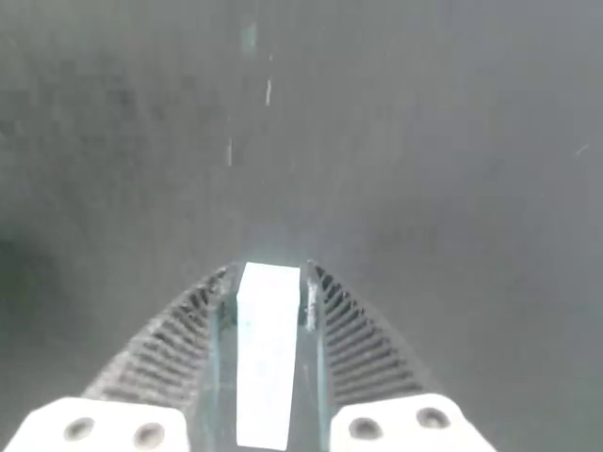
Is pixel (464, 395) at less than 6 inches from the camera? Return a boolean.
false
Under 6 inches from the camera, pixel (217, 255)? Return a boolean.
false
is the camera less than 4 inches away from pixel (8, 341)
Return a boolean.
false
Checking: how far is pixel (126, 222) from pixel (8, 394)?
Roughly 4.2 inches.
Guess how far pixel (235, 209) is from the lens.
About 9.7 inches from the camera.
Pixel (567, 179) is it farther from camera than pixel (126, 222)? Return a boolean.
true
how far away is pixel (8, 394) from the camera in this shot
Looks like 8.7 inches.
